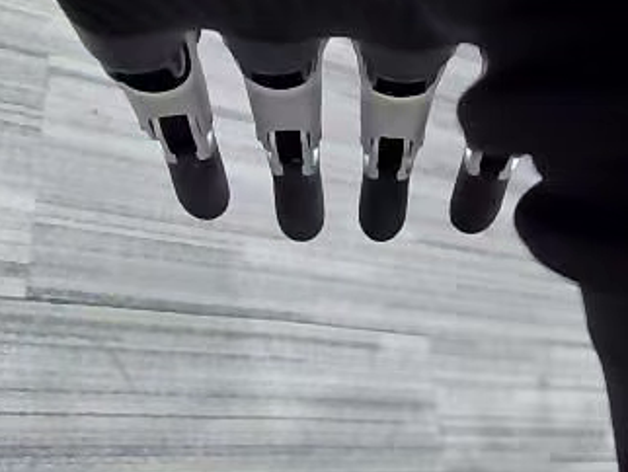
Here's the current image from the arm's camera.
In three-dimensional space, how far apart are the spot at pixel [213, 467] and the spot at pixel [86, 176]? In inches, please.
14.0

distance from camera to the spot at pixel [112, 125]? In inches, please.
30.2

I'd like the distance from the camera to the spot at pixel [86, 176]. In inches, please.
28.5

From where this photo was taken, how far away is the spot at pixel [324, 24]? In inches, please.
3.1

